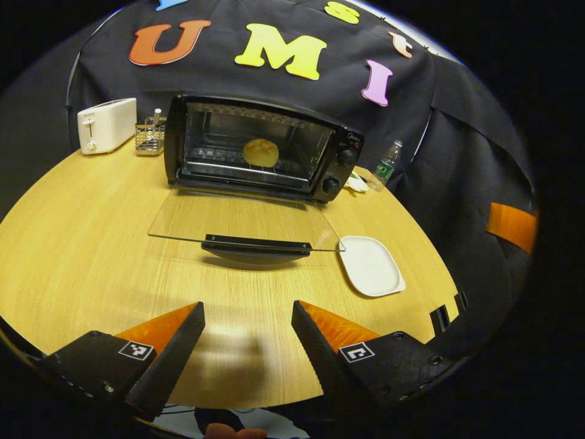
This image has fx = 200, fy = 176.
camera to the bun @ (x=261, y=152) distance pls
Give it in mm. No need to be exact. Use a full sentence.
The camera sees the bun @ (x=261, y=152) at a depth of 321 millimetres.
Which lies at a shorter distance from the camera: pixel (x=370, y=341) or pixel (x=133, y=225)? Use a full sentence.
Between pixel (x=133, y=225) and pixel (x=370, y=341), the nearer to the camera turns out to be pixel (x=370, y=341).
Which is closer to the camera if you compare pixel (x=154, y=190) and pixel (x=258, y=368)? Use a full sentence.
Of pixel (x=154, y=190) and pixel (x=258, y=368), the one in front from the camera's view is pixel (x=258, y=368).
